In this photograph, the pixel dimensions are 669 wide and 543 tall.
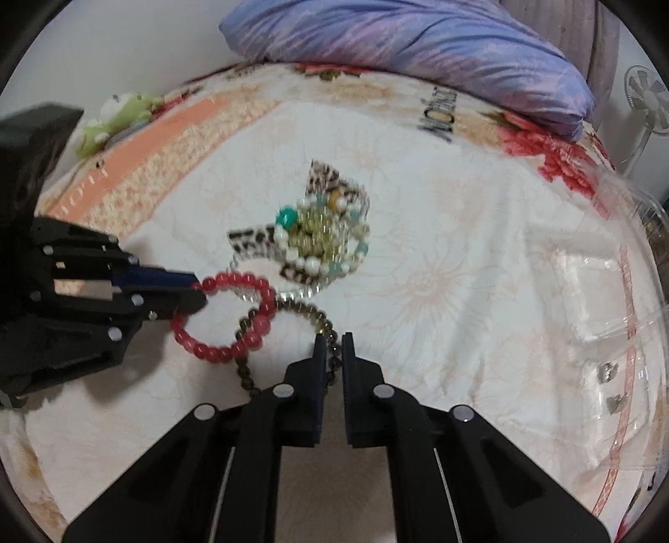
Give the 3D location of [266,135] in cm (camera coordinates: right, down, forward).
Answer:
(-7.4, -15.5, 23.8)

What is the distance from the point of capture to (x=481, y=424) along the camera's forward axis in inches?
2.28

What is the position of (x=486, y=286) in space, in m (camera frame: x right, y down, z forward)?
(0.096, 0.005, 0.142)

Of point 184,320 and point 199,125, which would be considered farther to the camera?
point 199,125

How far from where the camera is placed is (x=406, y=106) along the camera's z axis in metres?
0.277

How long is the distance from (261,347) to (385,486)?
0.328 feet

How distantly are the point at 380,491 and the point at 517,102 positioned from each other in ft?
1.771

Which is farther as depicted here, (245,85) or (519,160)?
(245,85)

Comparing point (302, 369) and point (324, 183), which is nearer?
point (302, 369)

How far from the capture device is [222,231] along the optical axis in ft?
0.599

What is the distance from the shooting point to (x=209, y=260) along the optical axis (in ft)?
0.557

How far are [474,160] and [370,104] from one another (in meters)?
0.163

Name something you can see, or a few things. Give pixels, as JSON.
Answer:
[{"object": "brown bracelet", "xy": [310, 311]}]

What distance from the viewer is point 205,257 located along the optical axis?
0.171 meters

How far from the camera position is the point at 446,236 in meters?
0.164

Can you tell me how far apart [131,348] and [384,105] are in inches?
14.69

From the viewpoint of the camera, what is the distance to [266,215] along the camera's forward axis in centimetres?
18.8

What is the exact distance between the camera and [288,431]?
66mm
